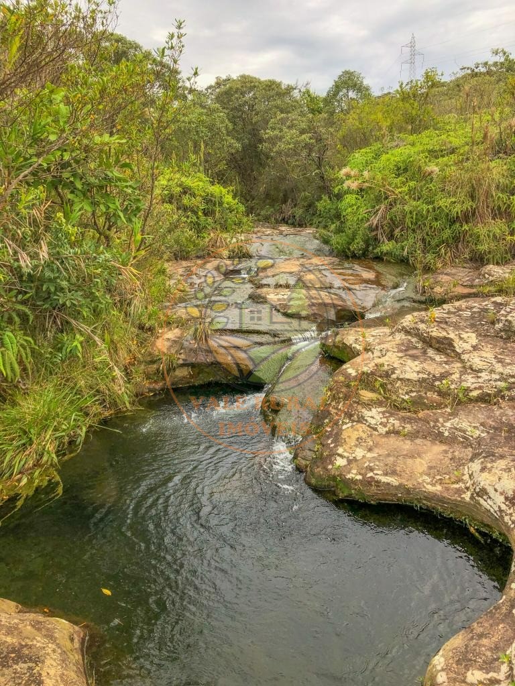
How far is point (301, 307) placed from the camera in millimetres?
7043

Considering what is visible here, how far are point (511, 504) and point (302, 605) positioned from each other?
4.82ft

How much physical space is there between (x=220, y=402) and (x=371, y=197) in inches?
238

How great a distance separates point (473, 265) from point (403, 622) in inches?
253

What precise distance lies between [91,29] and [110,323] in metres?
2.99

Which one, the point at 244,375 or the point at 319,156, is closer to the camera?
the point at 244,375

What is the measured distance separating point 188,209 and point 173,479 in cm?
800

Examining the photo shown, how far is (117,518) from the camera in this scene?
147 inches

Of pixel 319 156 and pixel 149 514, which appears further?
pixel 319 156

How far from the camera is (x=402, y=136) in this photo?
10.8m

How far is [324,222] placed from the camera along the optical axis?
12406mm

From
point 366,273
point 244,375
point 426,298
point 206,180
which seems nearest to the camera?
point 244,375

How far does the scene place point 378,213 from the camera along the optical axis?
924 cm

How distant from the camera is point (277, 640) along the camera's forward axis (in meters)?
2.74

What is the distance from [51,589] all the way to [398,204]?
8260mm

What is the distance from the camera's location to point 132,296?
560cm

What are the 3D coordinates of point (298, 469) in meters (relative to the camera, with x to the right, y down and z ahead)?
(0.36, 1.10, 4.20)

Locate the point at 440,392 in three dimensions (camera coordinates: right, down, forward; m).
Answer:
(1.61, 0.43, 4.20)

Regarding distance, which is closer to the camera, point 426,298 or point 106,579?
point 106,579

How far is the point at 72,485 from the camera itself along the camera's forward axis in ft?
13.5

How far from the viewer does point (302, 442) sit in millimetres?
4406

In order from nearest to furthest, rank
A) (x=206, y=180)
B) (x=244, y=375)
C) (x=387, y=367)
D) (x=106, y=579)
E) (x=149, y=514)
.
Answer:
(x=106, y=579), (x=149, y=514), (x=387, y=367), (x=244, y=375), (x=206, y=180)

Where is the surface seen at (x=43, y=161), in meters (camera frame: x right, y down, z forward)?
(-1.68, -1.42, 3.75)
